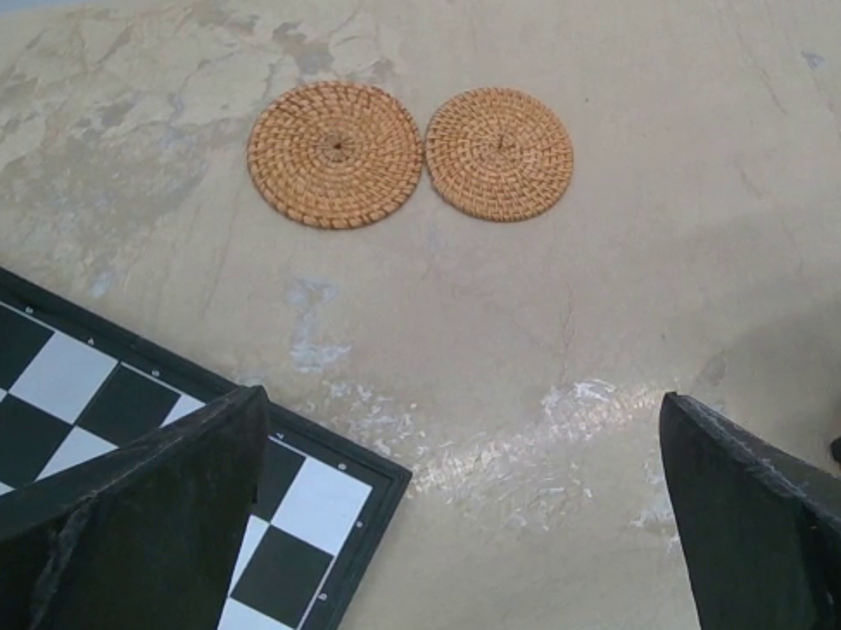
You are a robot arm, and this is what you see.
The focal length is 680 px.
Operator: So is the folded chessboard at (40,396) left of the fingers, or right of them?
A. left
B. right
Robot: A
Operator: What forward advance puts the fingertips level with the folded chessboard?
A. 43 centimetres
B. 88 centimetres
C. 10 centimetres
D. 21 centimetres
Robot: C
